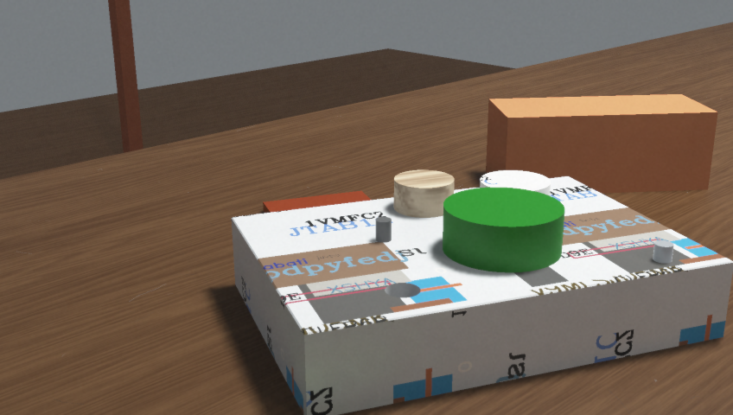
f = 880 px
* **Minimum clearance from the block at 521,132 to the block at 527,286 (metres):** 0.066
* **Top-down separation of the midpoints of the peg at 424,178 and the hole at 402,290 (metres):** 0.090
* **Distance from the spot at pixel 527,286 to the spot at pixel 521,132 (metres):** 0.202
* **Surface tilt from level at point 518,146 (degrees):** 90
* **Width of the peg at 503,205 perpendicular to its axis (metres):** 0.047
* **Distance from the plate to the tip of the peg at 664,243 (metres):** 0.007
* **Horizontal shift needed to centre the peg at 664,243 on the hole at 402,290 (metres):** 0.105
